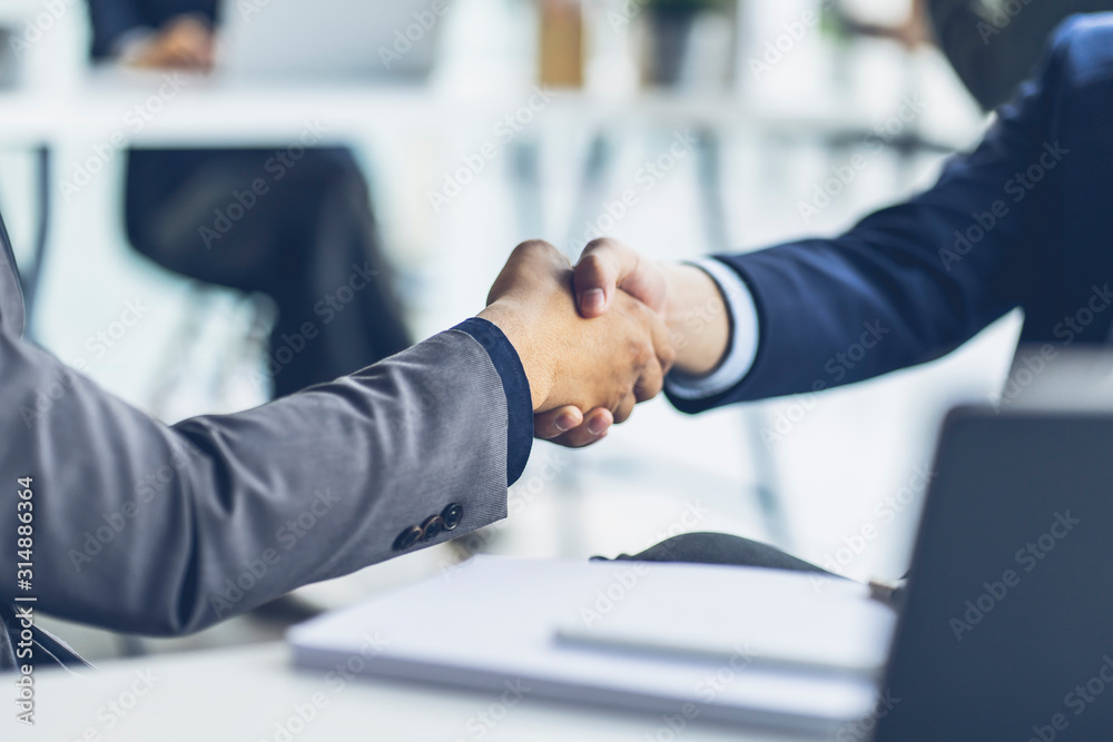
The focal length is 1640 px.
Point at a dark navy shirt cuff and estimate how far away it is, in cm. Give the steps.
Location: (511, 388)
Edge pixels: (489, 322), (524, 468)
Size in the image = √((524 - 489)² + (468 - 322)²) = 150 px
Real size ≈ 8.0 cm
Distance = focal length · real size / size in the image = 1640 · 8.0 / 150 = 87.5 cm
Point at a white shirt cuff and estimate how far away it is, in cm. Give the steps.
Location: (737, 338)
Edge pixels: (708, 397), (738, 275)
Size in the image = √((738 - 708)² + (397 - 275)²) = 126 px
Real size ≈ 9.5 cm
Distance = focal length · real size / size in the image = 1640 · 9.5 / 126 = 123.7 cm
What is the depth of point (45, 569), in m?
0.755
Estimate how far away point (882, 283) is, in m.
1.277
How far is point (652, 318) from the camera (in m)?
1.214
